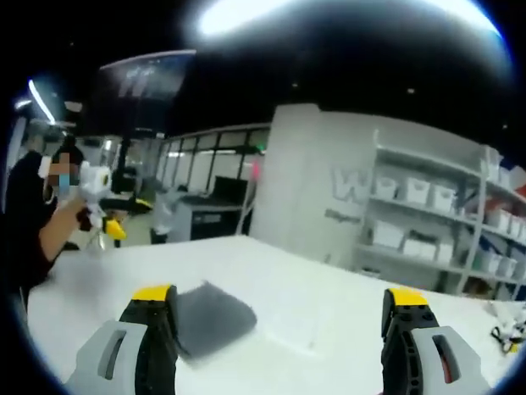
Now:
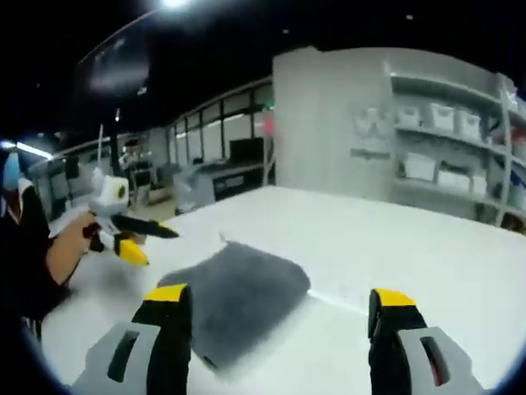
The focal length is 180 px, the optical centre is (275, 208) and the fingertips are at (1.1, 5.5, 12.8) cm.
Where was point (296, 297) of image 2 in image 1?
[244, 329]
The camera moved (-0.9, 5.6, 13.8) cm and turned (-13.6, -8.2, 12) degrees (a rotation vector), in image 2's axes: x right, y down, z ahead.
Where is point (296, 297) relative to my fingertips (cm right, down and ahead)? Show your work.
Same point in image 1: (244, 329)
Lens distortion: too large to triangulate
Estimated depth: about 25.0 cm
Right of the camera: about 3.3 cm
Down from the camera: about 13.5 cm
Offset = (right, down, depth) - fingertips = (3.3, 13.5, 25.0) - (1.1, 5.5, 12.8) = (2.2, 8.0, 12.2) cm
Would the fingertips close on that exact spot? no
